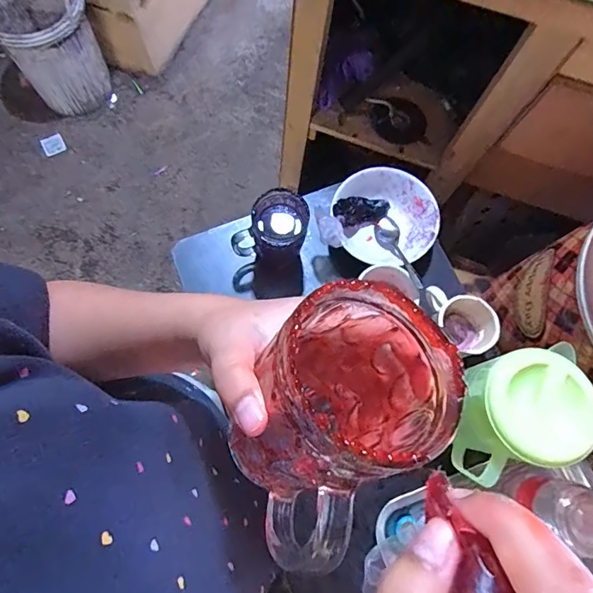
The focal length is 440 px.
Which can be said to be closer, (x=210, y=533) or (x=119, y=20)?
(x=210, y=533)

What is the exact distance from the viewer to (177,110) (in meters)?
1.479

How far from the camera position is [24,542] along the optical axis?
0.192 meters

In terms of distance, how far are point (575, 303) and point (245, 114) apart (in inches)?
50.51

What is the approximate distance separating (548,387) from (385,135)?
1.671 feet

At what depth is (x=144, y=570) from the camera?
0.233 meters

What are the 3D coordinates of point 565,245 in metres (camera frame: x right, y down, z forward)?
(0.332, -0.064, 0.564)

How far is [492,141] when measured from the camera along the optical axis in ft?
2.230

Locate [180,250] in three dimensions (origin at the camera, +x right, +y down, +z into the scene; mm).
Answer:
(-181, -73, 669)

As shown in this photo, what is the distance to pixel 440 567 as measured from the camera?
0.137 meters

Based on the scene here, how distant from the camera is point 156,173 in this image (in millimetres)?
1417

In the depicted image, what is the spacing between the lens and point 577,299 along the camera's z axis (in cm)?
51.4

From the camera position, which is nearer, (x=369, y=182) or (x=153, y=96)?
(x=369, y=182)

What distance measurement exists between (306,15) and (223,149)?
3.113 feet

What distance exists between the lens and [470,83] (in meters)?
0.783

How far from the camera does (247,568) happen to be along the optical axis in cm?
33.0

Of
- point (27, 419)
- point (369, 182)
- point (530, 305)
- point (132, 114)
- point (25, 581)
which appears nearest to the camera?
point (25, 581)

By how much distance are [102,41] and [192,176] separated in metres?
0.495

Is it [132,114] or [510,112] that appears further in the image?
[132,114]

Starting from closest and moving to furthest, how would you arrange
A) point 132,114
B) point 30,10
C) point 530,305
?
point 530,305 → point 30,10 → point 132,114

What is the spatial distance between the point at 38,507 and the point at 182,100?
1.539 m

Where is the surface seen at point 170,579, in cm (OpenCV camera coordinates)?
(-7.1, 15.7, 24.5)

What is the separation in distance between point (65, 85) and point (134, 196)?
38.0 cm
